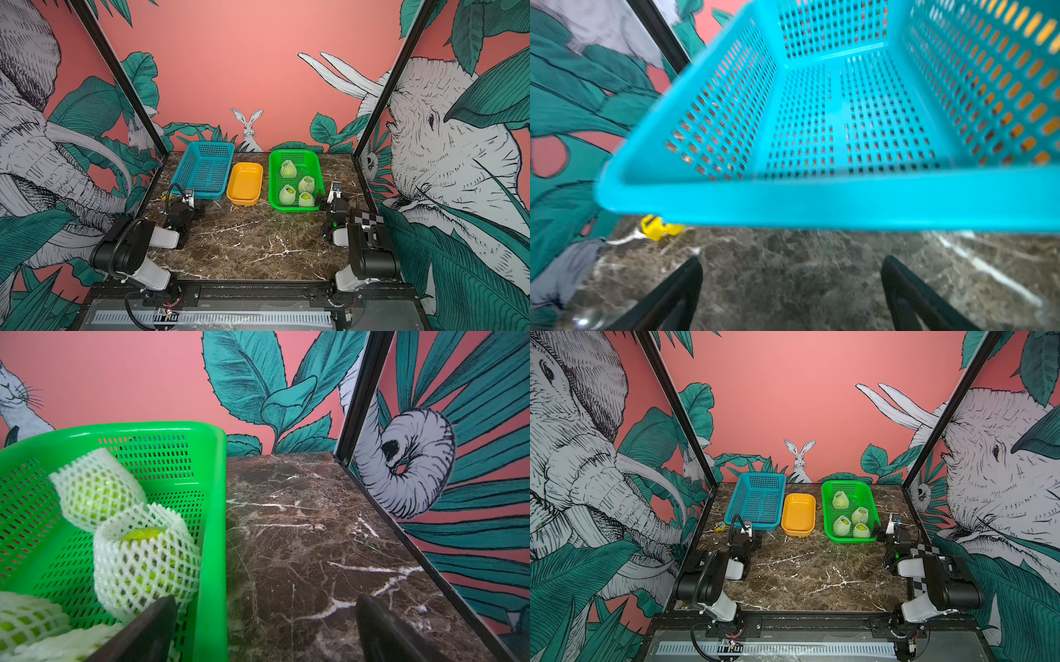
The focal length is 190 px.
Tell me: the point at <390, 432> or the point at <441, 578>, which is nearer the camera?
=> point at <441, 578>
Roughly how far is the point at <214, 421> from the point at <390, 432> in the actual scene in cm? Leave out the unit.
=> 34.9
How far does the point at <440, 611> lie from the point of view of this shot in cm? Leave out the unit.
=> 19.5
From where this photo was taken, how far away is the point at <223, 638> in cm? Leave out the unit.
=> 9.3
